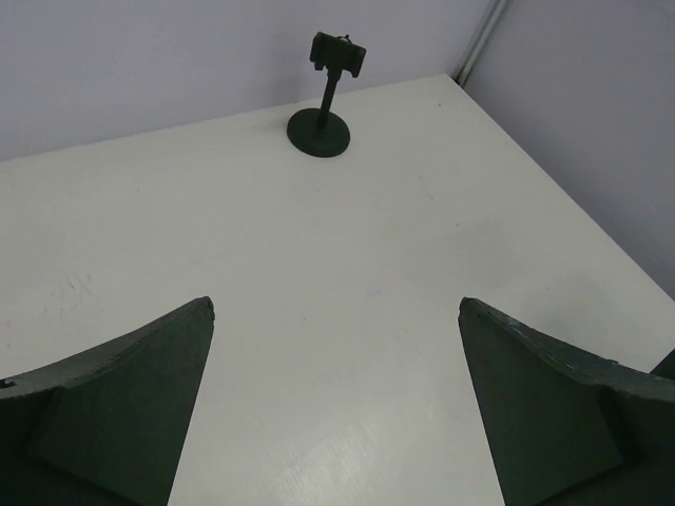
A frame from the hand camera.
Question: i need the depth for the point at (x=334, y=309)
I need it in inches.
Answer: Approx. 21.8 in

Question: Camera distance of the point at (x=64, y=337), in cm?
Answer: Approx. 45.7 cm

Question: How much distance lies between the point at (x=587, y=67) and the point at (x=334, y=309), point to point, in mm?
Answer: Approx. 654 mm

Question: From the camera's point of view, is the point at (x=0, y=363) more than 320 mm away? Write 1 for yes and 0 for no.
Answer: 1

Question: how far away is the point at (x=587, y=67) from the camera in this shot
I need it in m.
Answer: Approx. 0.751 m

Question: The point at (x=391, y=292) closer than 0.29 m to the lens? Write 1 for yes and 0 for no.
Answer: 0

